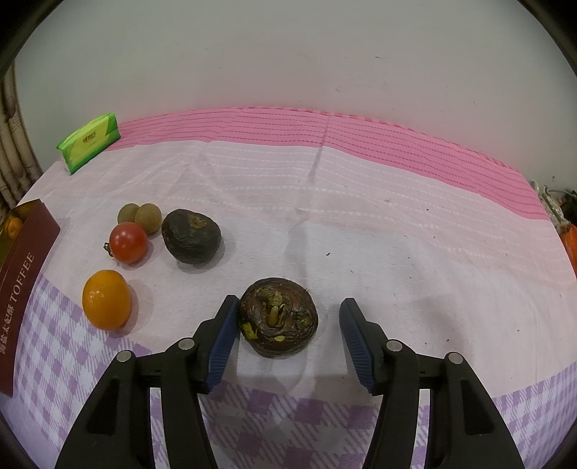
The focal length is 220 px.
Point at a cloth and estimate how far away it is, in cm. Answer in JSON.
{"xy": [445, 248], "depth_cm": 15.4}
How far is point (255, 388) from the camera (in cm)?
9.4
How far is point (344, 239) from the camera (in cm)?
15.5
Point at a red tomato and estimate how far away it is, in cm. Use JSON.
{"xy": [129, 241], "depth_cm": 12.6}
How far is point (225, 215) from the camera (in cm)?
17.1
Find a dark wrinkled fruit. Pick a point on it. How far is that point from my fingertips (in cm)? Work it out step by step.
Where the fingertips would meet: pixel (291, 305), depth ≈ 12.9 cm
Dark wrinkled fruit: pixel (277, 316), depth ≈ 9.7 cm
Ahead = object depth - fingertip depth = 9.7 - 12.9 = -3.2 cm
Right of the fingertips ≈ -0.7 cm
Down from the fingertips ≈ -0.4 cm
Straight-line distance = √(ahead² + right² + down²) = √((-3.2)² + (-0.7)² + (-0.4)²) = 3.3 cm
